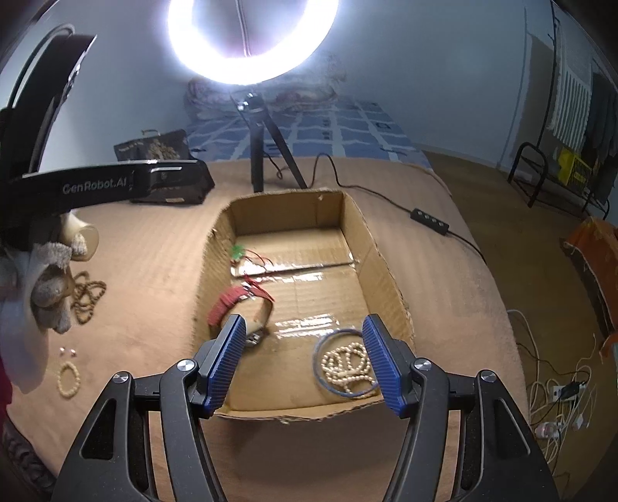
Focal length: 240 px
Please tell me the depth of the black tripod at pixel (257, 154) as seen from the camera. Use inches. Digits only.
13

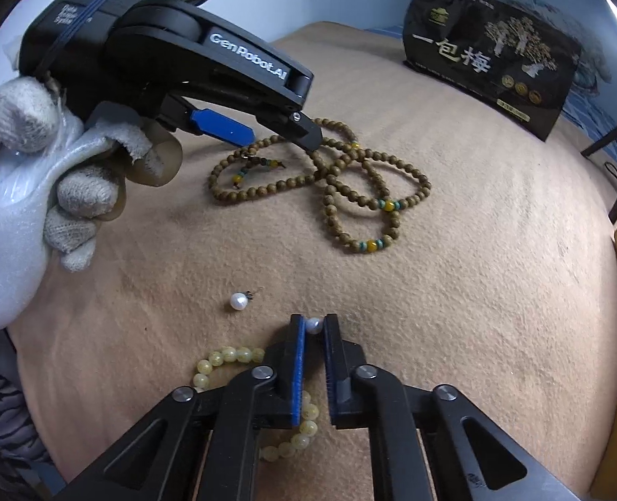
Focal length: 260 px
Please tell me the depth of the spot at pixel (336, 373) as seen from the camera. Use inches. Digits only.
3

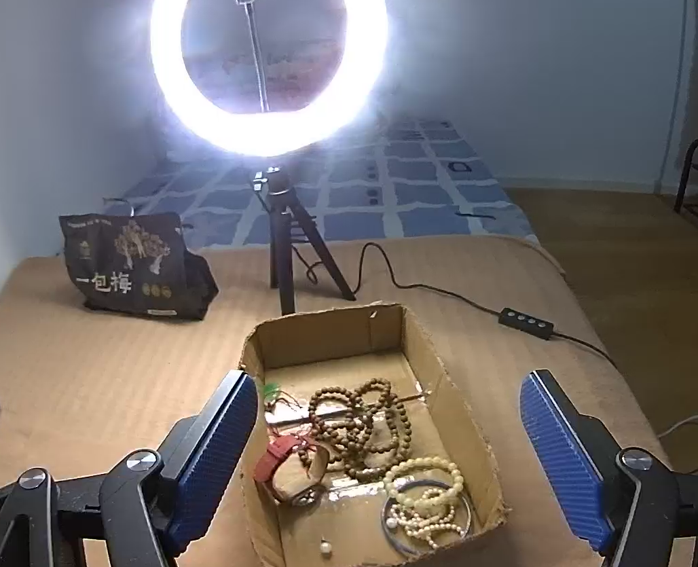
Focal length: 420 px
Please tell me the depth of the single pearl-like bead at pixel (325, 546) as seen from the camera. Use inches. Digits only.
11

